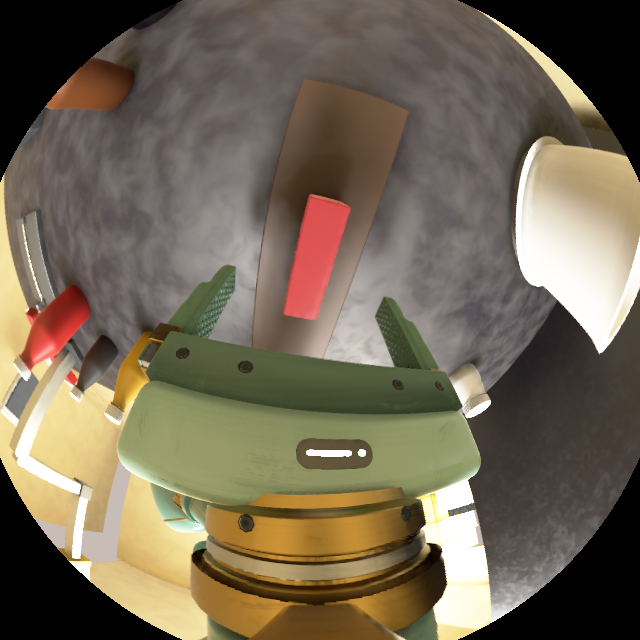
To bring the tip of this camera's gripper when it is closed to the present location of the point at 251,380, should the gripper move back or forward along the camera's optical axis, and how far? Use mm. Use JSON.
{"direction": "back", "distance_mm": 96}

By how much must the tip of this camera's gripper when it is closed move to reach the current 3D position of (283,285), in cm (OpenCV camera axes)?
(-3.2, -1.6, 6.7)

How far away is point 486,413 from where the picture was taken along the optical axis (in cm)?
51.8

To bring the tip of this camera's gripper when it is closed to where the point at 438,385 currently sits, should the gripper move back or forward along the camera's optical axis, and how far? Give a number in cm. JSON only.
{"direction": "back", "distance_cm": 8.1}

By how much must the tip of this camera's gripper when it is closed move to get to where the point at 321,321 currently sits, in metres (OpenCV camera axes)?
(0.009, 0.022, 0.097)

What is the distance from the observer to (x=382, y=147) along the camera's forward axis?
0.136 metres

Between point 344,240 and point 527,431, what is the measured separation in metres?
0.732

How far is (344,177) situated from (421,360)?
16.0 centimetres

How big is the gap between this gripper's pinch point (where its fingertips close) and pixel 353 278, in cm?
9.0

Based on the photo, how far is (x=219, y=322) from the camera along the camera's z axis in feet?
0.829

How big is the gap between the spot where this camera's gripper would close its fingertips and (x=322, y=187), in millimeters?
97

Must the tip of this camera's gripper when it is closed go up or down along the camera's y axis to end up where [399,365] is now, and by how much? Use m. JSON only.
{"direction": "down", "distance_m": 0.048}

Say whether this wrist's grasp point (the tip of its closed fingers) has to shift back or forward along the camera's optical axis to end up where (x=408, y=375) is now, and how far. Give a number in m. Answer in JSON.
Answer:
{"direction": "back", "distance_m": 0.079}

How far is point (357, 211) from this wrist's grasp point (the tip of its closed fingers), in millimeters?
93

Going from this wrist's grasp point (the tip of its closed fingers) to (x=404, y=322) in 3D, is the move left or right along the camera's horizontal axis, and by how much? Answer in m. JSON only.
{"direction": "right", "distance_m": 0.062}

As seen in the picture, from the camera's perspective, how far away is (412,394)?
2.54 inches

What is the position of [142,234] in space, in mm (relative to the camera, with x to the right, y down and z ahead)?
(-210, -101, 171)

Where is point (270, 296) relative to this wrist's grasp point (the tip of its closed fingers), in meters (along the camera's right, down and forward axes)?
(-0.047, -0.005, 0.074)

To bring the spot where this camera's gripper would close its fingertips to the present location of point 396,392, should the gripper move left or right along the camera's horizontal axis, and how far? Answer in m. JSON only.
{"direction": "right", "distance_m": 0.033}

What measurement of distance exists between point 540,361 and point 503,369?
187 mm
